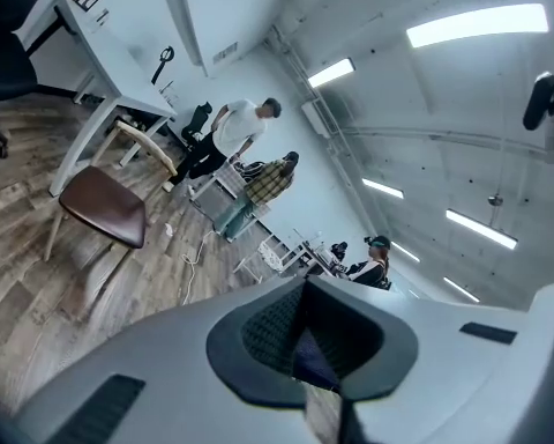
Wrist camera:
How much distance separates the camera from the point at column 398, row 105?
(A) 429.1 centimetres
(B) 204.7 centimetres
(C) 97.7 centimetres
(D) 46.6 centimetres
B
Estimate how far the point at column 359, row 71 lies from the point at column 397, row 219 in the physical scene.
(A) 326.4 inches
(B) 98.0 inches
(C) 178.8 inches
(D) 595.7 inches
C
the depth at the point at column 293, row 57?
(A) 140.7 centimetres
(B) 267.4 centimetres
B
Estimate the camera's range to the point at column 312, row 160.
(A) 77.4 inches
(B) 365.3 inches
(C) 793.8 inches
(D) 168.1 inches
D
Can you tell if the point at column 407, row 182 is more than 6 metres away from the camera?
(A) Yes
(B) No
B
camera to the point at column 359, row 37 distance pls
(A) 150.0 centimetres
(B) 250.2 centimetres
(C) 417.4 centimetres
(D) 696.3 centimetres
A
